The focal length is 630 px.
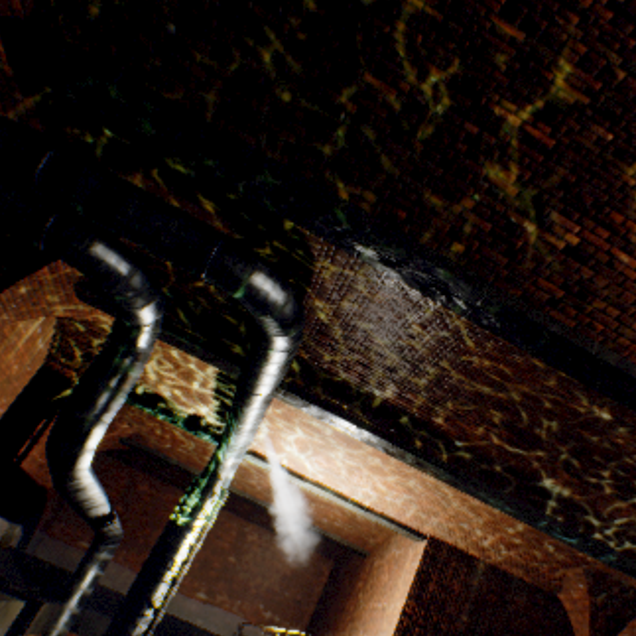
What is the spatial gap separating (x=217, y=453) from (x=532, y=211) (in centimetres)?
1088

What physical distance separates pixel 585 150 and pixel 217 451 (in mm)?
11612

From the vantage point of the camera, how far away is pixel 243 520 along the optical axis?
23715mm

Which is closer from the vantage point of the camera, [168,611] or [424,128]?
[424,128]

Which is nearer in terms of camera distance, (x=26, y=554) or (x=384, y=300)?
(x=384, y=300)

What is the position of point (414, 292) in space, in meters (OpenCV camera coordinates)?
(1.09, -0.27, 6.84)

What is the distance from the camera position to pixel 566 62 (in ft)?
13.7

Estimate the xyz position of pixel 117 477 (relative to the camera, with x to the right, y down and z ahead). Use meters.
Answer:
(-6.84, 5.70, 23.60)

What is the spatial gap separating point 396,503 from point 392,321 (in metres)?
7.60

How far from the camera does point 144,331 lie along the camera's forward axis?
30.6 ft

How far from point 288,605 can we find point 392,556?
782 cm

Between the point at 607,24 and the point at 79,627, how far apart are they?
21.0m

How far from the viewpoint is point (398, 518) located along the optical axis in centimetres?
1475

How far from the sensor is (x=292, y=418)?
12938 mm

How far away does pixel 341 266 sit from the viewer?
7263 millimetres

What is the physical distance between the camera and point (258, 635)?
22.2 meters

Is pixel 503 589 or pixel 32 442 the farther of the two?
pixel 32 442

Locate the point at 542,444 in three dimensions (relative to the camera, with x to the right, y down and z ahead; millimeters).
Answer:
(3384, 1904, 8951)

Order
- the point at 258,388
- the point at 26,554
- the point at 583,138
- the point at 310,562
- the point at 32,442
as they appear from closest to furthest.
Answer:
the point at 583,138 < the point at 258,388 < the point at 32,442 < the point at 26,554 < the point at 310,562

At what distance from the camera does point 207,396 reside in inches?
547

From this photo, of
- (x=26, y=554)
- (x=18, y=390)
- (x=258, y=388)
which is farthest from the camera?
(x=26, y=554)

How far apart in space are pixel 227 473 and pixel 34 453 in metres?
5.38

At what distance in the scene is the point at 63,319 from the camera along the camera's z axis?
13624 millimetres
